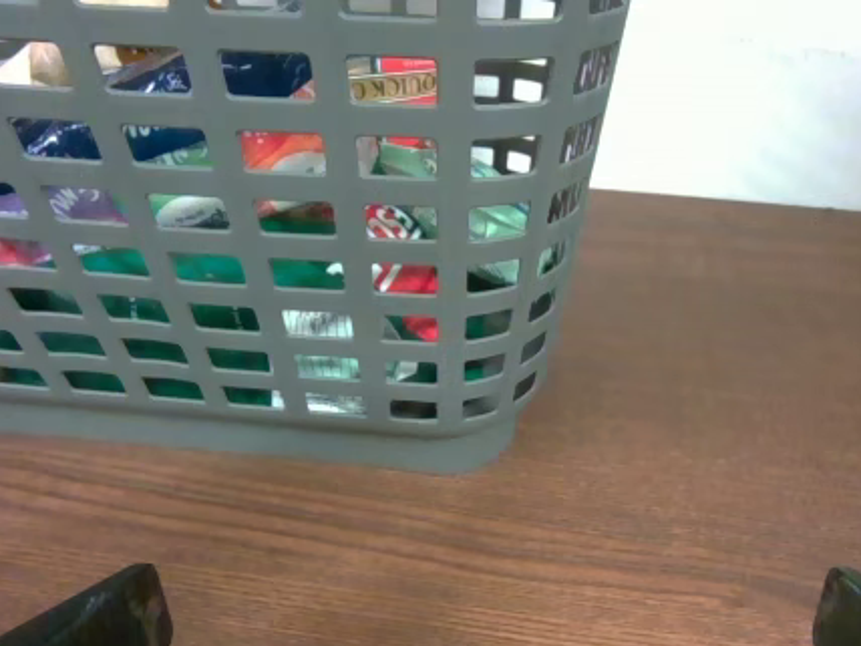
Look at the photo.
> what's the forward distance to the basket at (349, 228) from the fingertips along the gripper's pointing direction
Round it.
approximately 14 cm
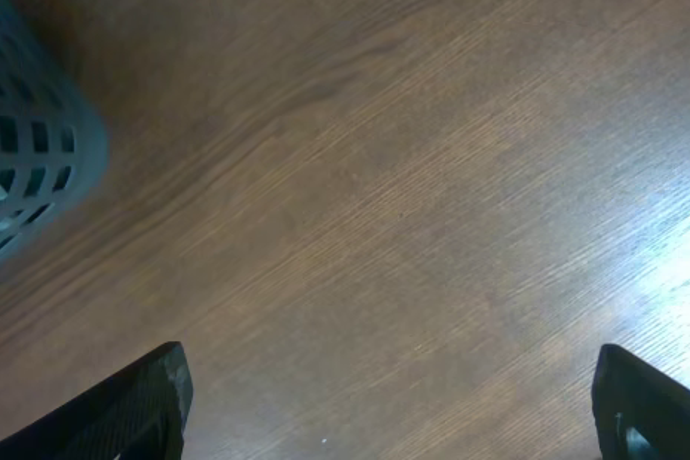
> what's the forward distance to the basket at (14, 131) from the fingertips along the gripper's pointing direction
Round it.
approximately 16 cm
